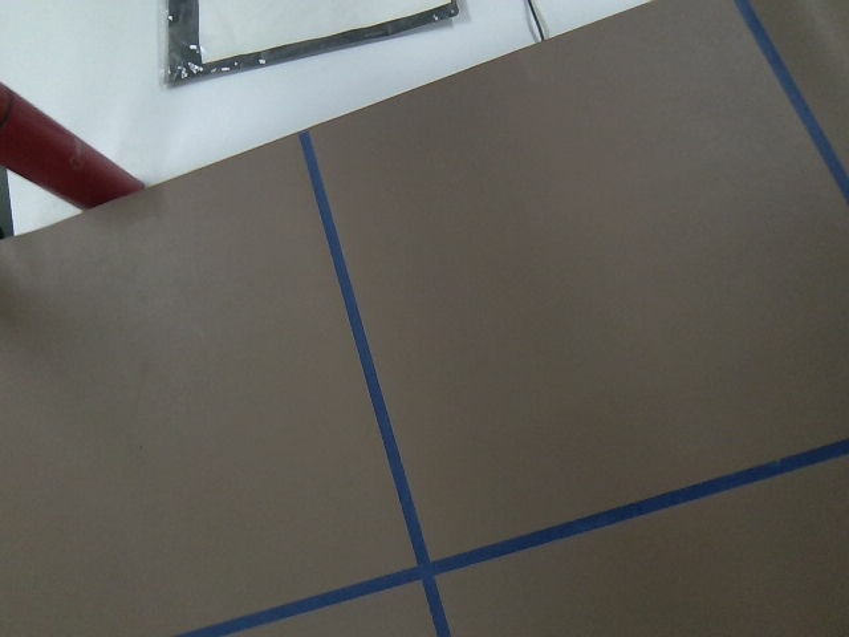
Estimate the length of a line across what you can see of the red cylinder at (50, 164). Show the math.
True size: about 5.5 cm
Edge pixels: (36, 185), (72, 134)
Size in the image = sqrt((72 - 36)^2 + (185 - 134)^2) = 62 px
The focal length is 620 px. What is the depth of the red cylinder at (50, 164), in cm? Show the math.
Depth = focal length * true size / size in the image = 620 * 5.5 / 62 = 55.0 cm
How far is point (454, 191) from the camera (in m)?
0.527
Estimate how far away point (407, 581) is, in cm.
46.3
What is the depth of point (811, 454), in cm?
43.8
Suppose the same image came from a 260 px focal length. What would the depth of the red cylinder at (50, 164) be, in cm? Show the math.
Depth = focal length * true size / size in the image = 260 * 5.5 / 62 = 23.1 cm
